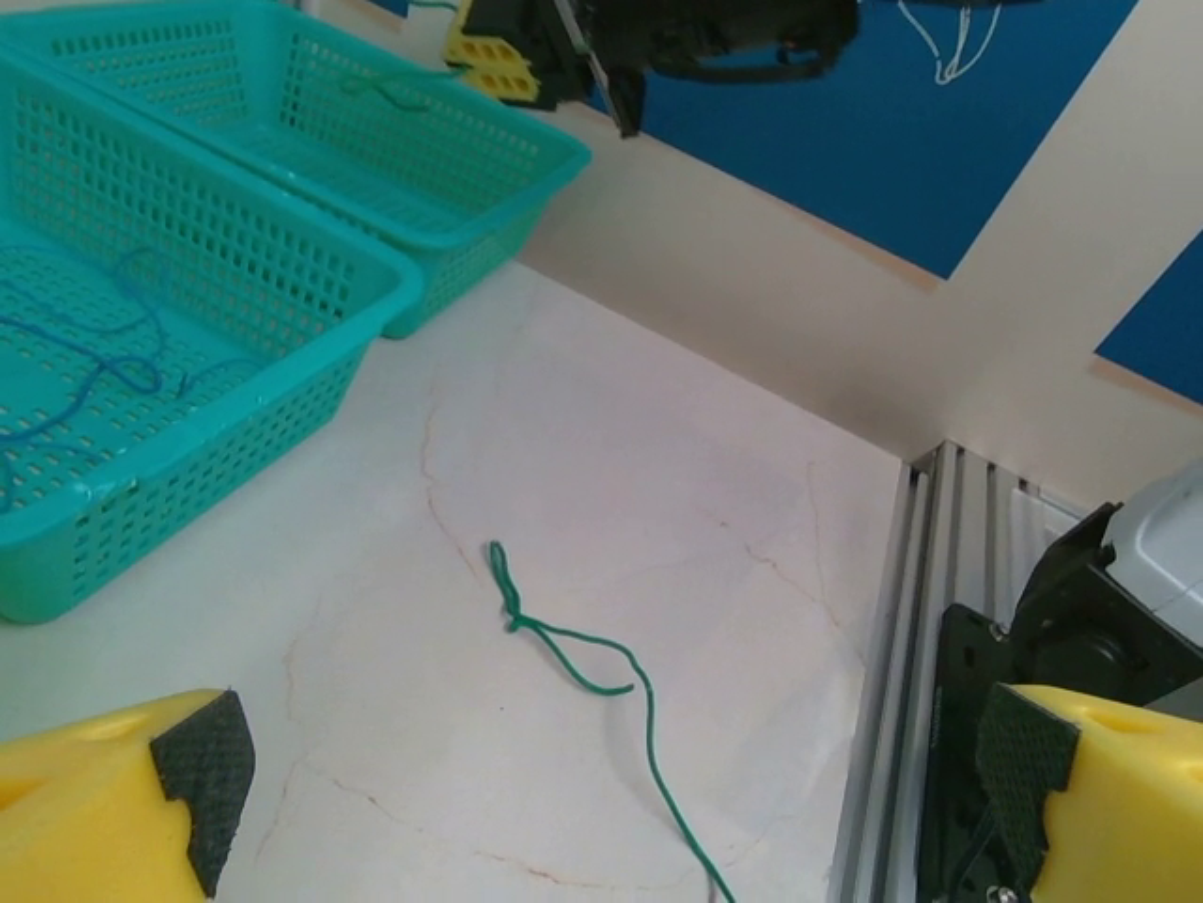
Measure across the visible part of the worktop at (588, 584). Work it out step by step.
True size: about 43.9 cm
Edges: (113, 584), (884, 584)
Apparent size = 884 - 113 = 771 px
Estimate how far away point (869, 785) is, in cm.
37.7
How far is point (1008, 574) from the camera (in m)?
0.54
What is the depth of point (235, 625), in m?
0.34
